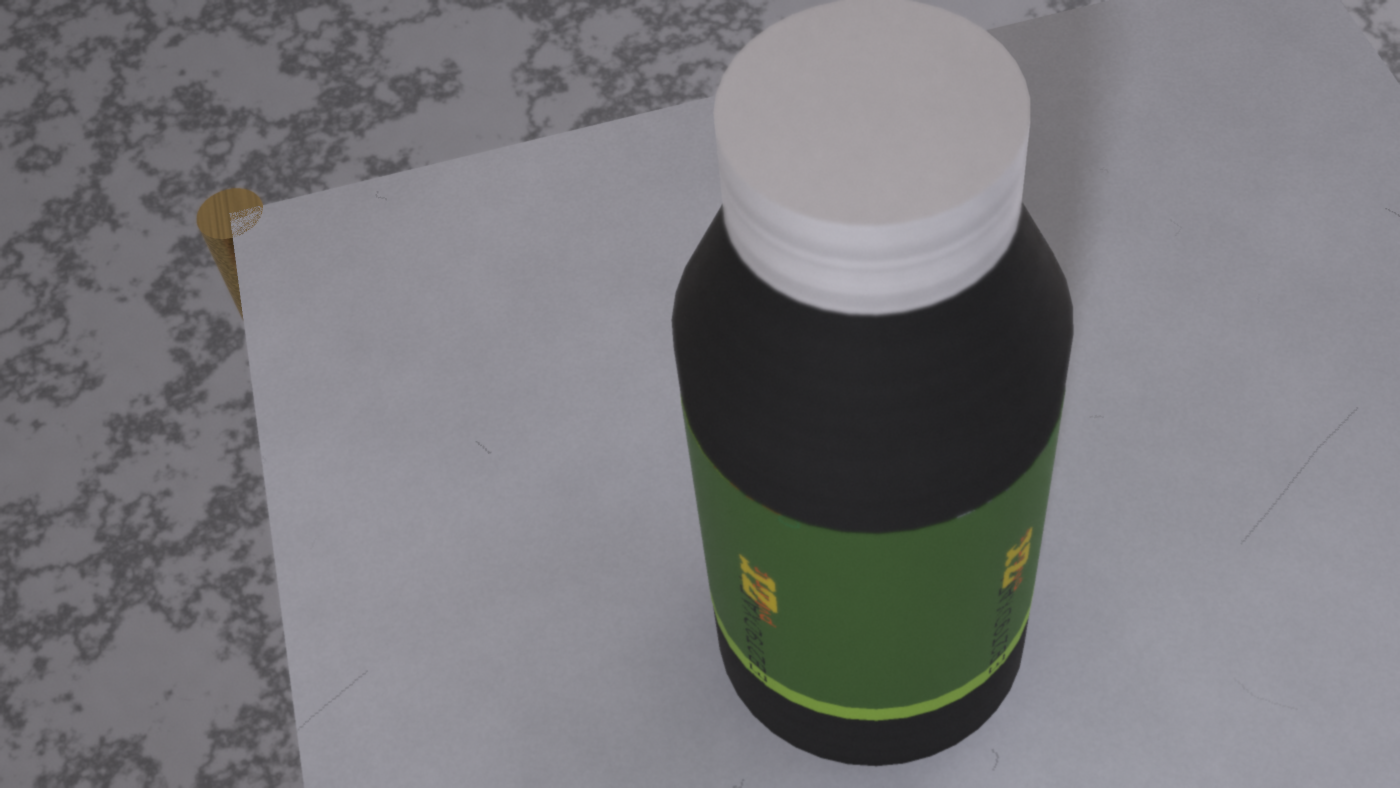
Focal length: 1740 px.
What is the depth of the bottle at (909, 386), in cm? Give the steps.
True size: about 4.2 cm
Edges: (675, 353), (1062, 408)
Size in pixels = sqrt((1062 - 675)^2 + (408 - 353)^2) = 391 px
Distance from the camera = focal length * true size / size in pixels = 1740 * 4.2 / 391 = 18.7 cm
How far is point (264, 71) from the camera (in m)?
2.222
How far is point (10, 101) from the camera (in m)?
2.227
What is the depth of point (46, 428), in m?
1.918
